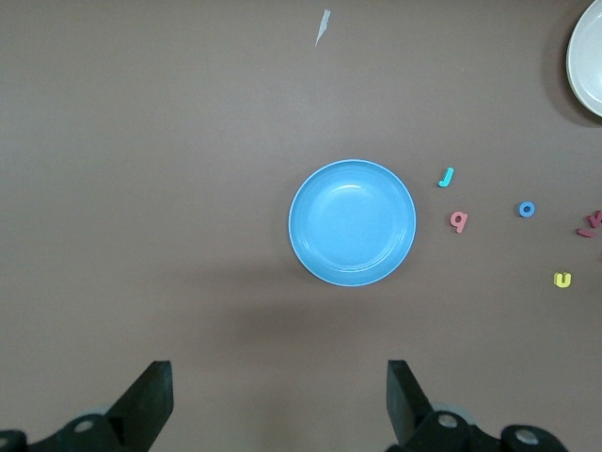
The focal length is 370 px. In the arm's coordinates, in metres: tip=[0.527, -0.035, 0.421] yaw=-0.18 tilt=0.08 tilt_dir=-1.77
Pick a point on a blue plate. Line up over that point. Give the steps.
Blue plate: at (352, 217)
Where the gripper would land: (297, 227)
Error right in the image ≈ 0.086 m
Error up in the image ≈ 0.013 m
Image right, in the arm's axes = (cos(yaw), sin(yaw)) = (cos(-0.18), sin(-0.18)) = (0.984, -0.179)
Image up, in the arm's axes = (-sin(yaw), cos(yaw)) = (0.179, 0.984)
Move = error right · image right + error up · image up = 0.086 · (0.984, -0.179) + 0.013 · (0.179, 0.984) = (0.087, -0.003) m
Goal = tip + move = (0.527, -0.035) + (0.087, -0.003) = (0.614, -0.038) m
Distance to move = √(0.087² + (-0.003)²) = 0.087 m
Lined up before the move (within 0.02 m)? 0.087 ≥ 0.02, so no
